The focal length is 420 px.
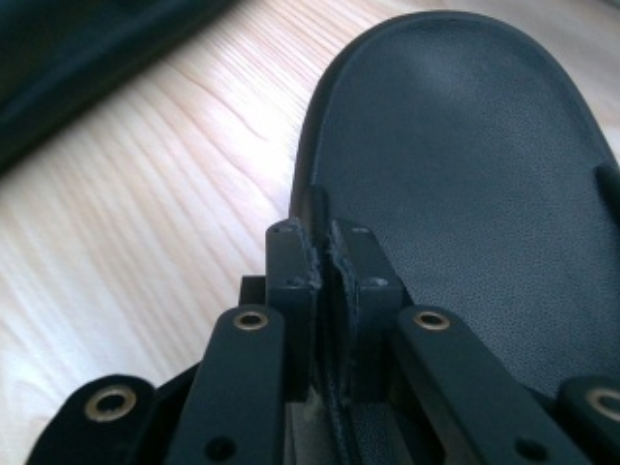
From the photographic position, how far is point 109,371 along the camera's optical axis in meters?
0.144

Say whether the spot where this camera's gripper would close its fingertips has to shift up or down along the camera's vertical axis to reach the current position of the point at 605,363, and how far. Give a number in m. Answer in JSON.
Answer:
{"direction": "down", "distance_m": 0.024}

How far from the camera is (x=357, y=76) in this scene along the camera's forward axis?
0.522 ft

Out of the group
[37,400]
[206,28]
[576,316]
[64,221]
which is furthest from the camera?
[206,28]

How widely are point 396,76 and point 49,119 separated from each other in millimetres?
141

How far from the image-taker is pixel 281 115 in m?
0.171

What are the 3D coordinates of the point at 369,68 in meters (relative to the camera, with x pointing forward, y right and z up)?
(0.160, 0.022, 0.061)

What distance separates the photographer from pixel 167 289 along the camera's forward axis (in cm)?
15.1

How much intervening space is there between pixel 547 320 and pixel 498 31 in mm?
106

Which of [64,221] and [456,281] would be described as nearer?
[456,281]

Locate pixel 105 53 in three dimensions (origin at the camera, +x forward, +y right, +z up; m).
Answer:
(0.164, -0.083, 0.073)

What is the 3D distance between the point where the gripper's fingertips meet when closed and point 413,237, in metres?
0.037

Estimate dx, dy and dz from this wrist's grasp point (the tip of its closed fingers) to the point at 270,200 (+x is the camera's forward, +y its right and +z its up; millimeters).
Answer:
(46, -16, 21)

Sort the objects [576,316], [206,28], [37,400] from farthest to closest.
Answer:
[206,28] → [37,400] → [576,316]

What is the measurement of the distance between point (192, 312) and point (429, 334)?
100mm

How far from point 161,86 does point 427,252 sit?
0.135 m

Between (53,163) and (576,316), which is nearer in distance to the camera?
(576,316)

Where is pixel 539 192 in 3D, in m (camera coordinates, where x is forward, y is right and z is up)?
(0.135, 0.071, 0.012)

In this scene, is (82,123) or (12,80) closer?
(12,80)

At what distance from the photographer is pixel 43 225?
16.6cm

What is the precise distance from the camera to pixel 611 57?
0.534 ft

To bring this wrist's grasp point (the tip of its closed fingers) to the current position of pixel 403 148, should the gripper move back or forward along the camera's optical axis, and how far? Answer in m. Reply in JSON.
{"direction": "forward", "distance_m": 0.034}

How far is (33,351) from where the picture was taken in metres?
0.149

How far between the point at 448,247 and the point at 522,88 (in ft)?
0.220

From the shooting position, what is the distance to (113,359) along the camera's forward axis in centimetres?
14.5

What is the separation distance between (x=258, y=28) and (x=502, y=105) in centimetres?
10.9

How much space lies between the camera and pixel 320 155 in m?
0.146
